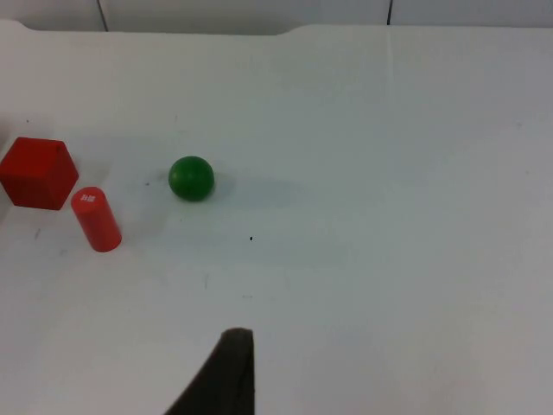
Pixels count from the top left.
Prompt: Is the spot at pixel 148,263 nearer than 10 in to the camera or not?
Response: nope

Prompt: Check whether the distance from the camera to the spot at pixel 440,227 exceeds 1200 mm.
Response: nope

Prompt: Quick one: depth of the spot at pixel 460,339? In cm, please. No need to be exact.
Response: Estimated at 43 cm.

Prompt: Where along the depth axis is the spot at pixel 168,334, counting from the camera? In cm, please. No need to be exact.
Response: It's about 44 cm away.

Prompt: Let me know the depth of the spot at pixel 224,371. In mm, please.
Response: Somewhere near 94 mm.

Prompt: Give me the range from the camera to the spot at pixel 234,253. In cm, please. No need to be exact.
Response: Somewhere near 49 cm.

